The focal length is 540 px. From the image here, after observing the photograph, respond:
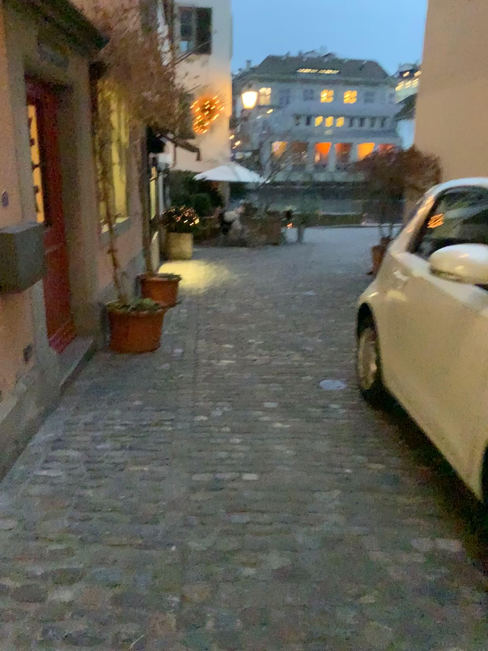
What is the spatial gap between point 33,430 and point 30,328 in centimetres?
55

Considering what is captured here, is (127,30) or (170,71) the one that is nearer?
(127,30)

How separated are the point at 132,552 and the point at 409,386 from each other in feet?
5.08

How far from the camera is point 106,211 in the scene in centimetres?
461

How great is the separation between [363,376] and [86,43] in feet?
9.61

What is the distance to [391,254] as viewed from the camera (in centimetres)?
317

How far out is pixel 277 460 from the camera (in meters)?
2.72

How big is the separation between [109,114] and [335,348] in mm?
2698

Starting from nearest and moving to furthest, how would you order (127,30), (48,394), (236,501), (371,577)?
(371,577) < (236,501) < (48,394) < (127,30)

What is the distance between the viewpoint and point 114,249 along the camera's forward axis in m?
4.85

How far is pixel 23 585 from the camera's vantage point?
1796 millimetres

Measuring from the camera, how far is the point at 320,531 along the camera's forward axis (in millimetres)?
2146

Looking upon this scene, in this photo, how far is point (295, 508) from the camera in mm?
2299

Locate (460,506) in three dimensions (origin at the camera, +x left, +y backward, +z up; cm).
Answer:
(-97, -239, -84)

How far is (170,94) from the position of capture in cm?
469

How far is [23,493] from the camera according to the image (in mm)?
2320

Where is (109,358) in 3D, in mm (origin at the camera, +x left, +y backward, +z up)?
(1058, -4238, -318)

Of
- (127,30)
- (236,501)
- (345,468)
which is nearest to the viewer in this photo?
(236,501)

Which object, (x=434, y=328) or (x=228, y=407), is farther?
(x=228, y=407)

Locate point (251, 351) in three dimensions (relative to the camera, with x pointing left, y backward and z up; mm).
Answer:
(-72, -4469, -272)

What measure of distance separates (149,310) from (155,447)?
7.22 feet

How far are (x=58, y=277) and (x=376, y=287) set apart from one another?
231cm

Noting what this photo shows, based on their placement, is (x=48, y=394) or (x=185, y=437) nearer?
(x=185, y=437)
